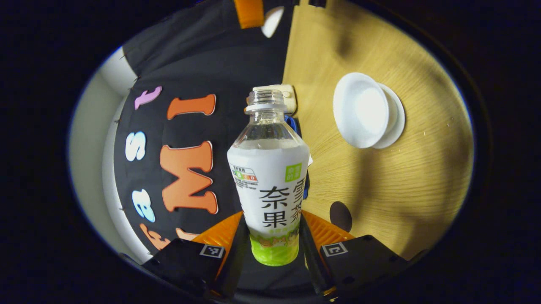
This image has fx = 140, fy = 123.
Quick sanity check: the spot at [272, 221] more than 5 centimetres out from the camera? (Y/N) Y
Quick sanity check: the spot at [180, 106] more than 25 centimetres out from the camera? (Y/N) Y
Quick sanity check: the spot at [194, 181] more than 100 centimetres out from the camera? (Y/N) N
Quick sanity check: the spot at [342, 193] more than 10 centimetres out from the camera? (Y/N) Y
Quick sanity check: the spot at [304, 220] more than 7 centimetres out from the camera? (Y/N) Y
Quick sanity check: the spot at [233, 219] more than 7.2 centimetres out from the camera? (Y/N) Y
